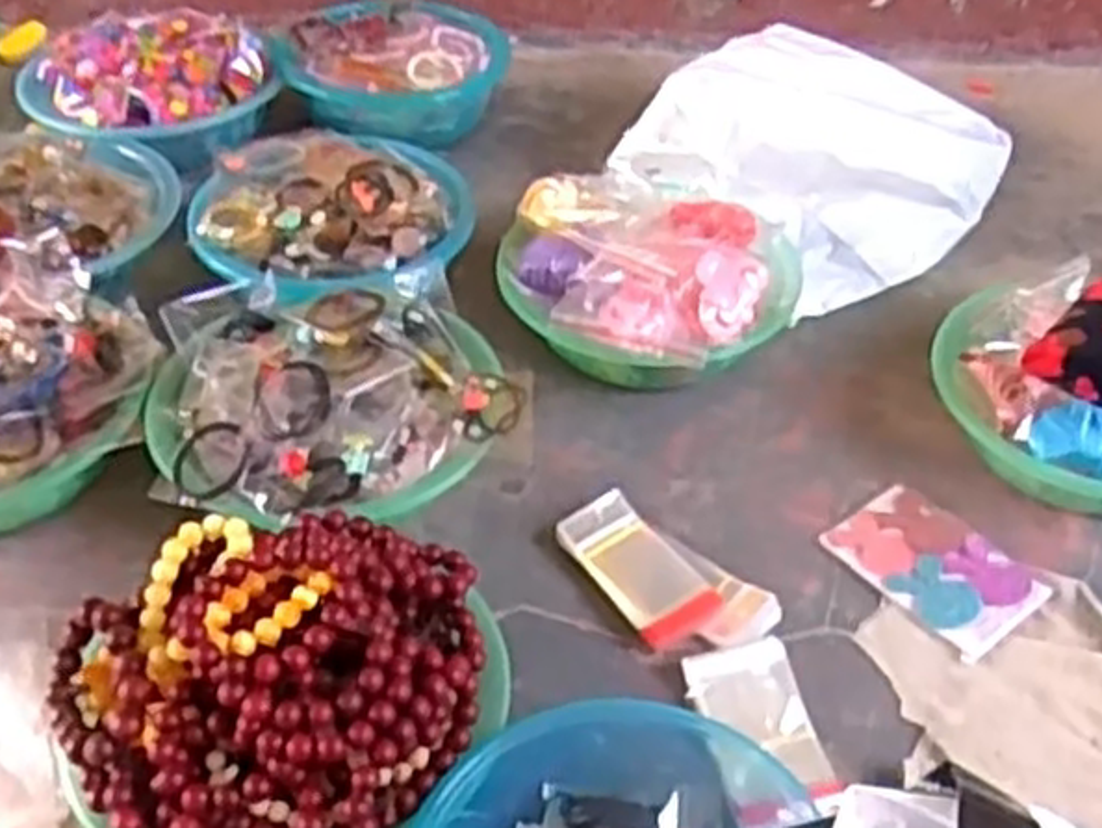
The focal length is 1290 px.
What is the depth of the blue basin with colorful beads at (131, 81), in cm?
120.8
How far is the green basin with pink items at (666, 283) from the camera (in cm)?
104.4
